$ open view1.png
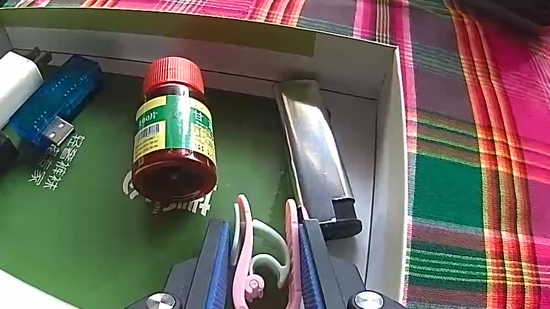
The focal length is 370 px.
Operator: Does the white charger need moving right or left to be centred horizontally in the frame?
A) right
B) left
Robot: A
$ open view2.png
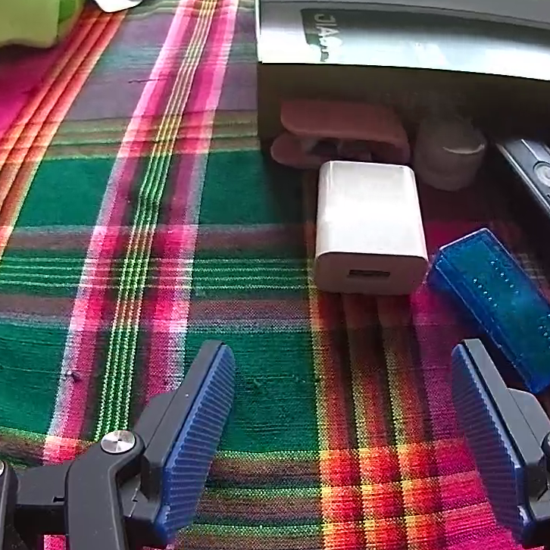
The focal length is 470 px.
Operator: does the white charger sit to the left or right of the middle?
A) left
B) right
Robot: B
